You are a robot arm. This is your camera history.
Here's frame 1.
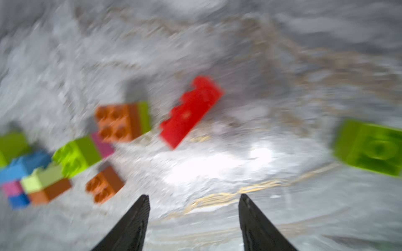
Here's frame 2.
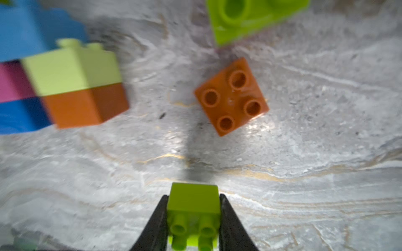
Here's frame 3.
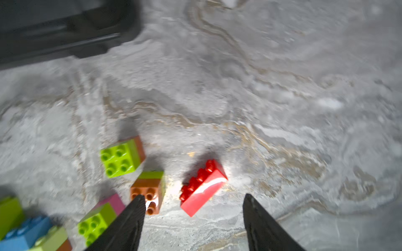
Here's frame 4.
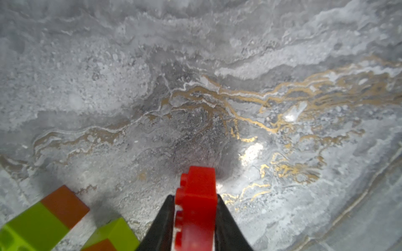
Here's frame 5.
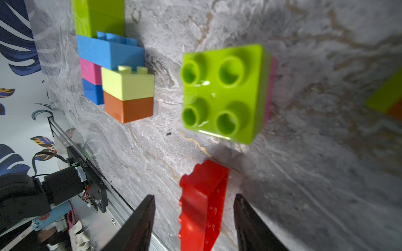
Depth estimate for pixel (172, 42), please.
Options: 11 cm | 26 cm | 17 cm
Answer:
11 cm
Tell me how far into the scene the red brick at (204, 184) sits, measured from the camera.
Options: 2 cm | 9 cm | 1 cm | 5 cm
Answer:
9 cm
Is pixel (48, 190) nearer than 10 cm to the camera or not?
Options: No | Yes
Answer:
No
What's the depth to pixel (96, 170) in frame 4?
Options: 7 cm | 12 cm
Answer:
12 cm
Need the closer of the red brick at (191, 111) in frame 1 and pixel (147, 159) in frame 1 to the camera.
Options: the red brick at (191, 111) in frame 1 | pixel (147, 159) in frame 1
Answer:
the red brick at (191, 111) in frame 1
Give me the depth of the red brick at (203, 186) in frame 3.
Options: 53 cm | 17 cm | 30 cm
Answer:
17 cm
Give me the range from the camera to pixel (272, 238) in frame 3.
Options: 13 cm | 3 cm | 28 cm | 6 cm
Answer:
6 cm
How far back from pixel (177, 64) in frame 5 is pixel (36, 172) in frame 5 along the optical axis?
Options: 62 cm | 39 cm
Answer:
39 cm
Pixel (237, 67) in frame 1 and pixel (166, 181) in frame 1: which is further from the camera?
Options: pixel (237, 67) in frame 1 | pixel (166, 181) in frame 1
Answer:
pixel (166, 181) in frame 1
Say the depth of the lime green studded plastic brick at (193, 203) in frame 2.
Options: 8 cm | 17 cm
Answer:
8 cm
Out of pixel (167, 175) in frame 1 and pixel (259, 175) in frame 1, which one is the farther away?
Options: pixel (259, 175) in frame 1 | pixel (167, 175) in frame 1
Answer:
pixel (167, 175) in frame 1
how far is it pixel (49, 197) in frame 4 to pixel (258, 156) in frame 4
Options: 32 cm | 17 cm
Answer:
17 cm
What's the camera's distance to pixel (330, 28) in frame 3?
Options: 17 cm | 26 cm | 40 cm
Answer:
17 cm
